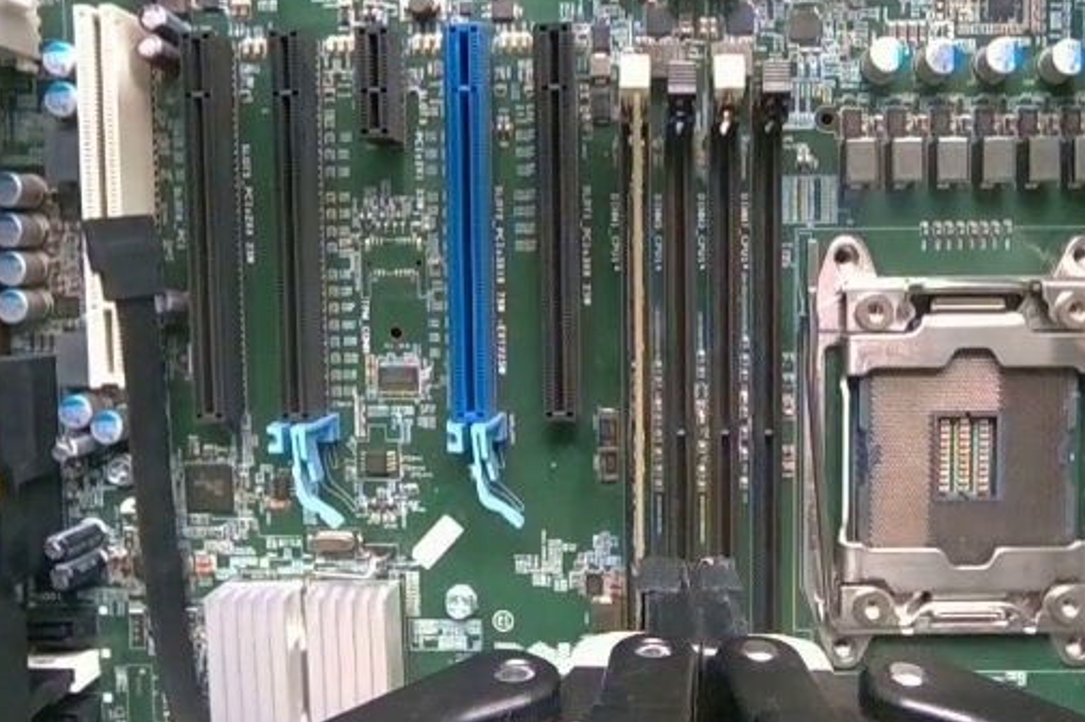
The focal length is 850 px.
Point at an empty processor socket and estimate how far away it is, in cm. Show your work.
Pixel: (967, 443)
Opposite edges: (967, 278), (967, 632)
Apparent size = 632 - 278 = 354 px
Physical size ≈ 8.4 cm
Depth = focal length × physical size / apparent size = 850 × 8.4 / 354 = 20.2 cm
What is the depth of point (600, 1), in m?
0.198
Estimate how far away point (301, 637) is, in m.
0.201
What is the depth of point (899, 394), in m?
0.198
